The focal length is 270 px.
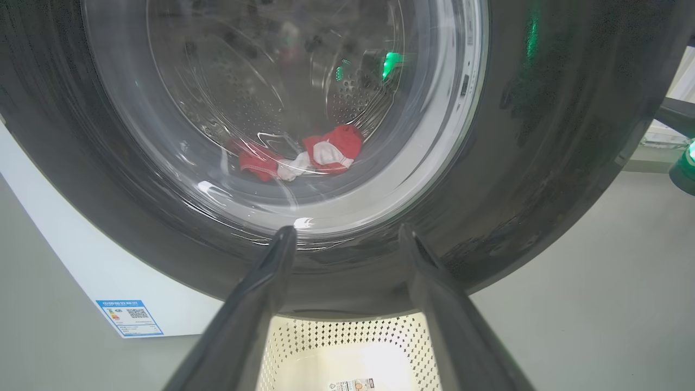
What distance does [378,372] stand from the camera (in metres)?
0.462

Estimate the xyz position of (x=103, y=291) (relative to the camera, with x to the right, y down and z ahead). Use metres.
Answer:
(-0.354, 0.146, 0.368)

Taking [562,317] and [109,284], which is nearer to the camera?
[109,284]

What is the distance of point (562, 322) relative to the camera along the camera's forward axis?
58.4cm

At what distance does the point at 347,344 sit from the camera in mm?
486

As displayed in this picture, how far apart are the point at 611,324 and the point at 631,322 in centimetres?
6.5

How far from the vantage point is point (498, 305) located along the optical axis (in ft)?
1.990

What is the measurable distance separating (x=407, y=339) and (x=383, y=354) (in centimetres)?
5.7

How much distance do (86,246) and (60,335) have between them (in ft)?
1.007

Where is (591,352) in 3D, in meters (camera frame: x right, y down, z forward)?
(0.518, 0.343, 0.529)

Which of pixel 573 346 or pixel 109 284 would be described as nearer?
pixel 109 284

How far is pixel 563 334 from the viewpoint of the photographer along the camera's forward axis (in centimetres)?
55.8

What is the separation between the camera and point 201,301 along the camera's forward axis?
0.410 meters

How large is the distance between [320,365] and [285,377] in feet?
0.208

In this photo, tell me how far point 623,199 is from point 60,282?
1.897 m

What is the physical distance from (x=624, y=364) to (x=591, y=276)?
260mm

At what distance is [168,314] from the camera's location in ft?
1.380

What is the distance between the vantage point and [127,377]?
1.354ft

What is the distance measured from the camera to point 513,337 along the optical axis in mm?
543

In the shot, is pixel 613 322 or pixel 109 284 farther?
pixel 613 322

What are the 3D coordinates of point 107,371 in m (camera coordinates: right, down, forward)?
(-0.402, 0.302, 0.414)
